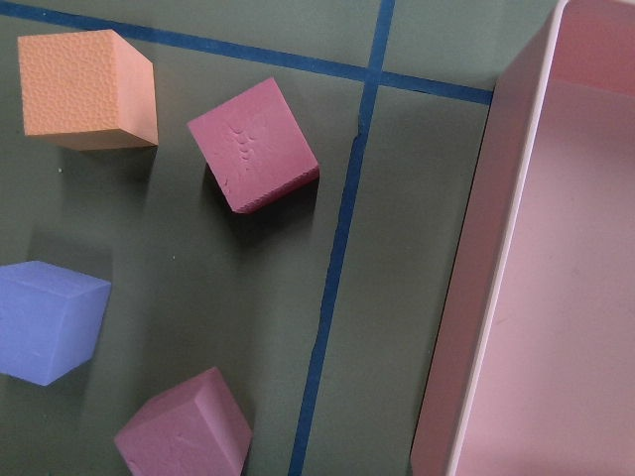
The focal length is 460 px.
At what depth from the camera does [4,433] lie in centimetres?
33.6

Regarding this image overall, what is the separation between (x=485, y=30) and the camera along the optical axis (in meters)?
0.313

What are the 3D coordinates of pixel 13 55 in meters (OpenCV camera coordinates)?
(-0.213, -0.127, 0.319)

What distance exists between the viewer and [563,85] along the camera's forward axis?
0.313 metres

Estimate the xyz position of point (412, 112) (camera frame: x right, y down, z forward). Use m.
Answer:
(0.065, -0.086, 0.317)

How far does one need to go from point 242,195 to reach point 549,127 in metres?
0.215

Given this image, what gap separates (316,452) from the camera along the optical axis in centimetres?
33.3

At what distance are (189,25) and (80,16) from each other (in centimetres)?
7.6

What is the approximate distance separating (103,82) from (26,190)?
118 mm

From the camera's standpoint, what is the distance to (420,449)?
0.303 metres

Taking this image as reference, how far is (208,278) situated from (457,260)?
0.174 meters

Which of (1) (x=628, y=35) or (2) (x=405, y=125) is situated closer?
(1) (x=628, y=35)

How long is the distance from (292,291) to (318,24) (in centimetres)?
18.6

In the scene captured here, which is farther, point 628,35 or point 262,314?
point 262,314

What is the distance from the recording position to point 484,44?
1.028ft

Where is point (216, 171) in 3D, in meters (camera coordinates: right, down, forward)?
(-0.059, -0.038, 0.266)

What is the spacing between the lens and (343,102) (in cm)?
31.7

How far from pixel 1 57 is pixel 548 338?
0.433 m

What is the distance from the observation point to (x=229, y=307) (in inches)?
12.89

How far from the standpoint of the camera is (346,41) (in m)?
0.314

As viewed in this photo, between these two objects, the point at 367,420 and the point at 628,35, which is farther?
the point at 367,420
